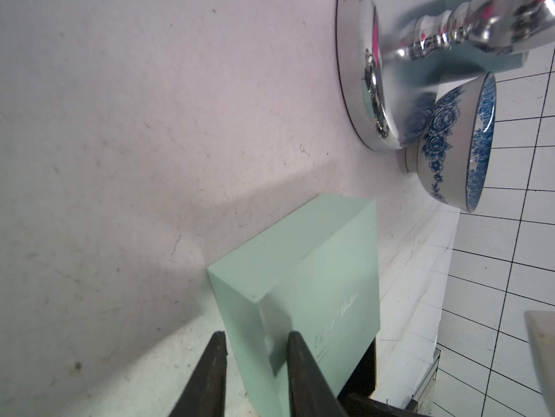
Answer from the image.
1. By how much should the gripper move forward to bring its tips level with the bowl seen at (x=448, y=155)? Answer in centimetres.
About 13.3 centimetres along the axis.
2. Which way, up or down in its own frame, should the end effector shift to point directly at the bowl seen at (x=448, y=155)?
It's up in the gripper's frame.
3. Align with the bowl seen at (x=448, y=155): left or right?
Right, judging by the image.
